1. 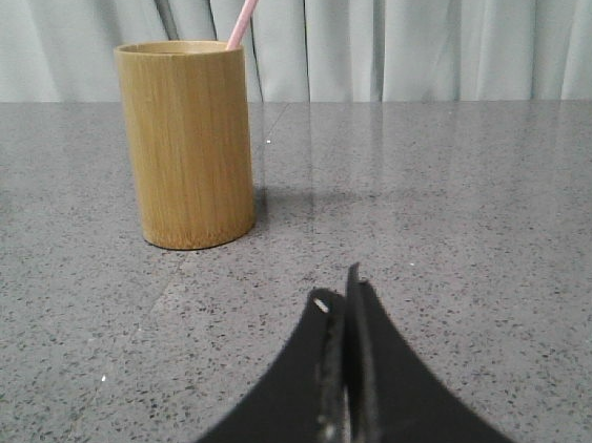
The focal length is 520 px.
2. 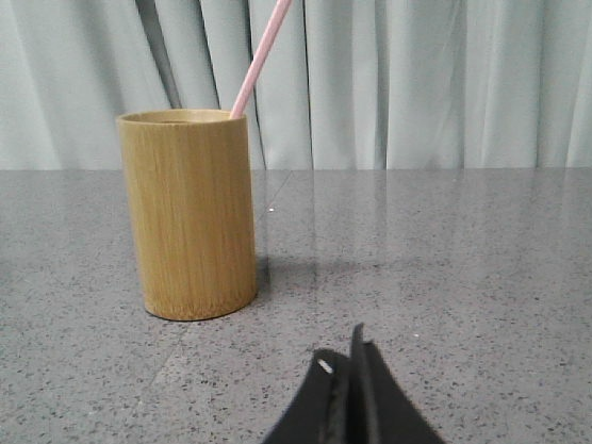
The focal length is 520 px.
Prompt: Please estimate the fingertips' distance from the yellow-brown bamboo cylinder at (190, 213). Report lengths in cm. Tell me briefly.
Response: Approximately 23 cm.

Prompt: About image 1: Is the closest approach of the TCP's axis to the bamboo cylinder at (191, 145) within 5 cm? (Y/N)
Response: N

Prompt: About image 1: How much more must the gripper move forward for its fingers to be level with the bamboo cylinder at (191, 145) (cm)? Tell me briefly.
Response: 21 cm or so.

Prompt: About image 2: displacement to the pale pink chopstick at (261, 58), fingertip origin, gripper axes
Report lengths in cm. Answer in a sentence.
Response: I'd say 5 cm left, 6 cm up and 25 cm forward.

